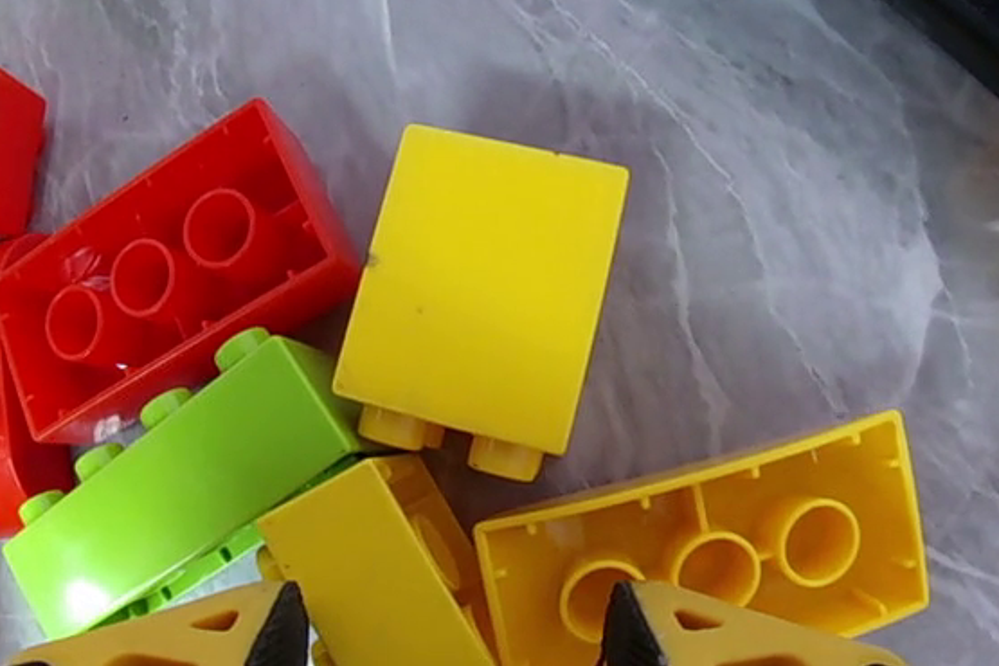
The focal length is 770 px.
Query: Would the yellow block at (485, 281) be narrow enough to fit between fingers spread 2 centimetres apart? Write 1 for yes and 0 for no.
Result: 0
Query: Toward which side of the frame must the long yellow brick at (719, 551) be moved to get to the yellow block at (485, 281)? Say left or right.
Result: Left
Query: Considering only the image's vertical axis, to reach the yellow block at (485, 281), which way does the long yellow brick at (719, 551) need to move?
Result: Up
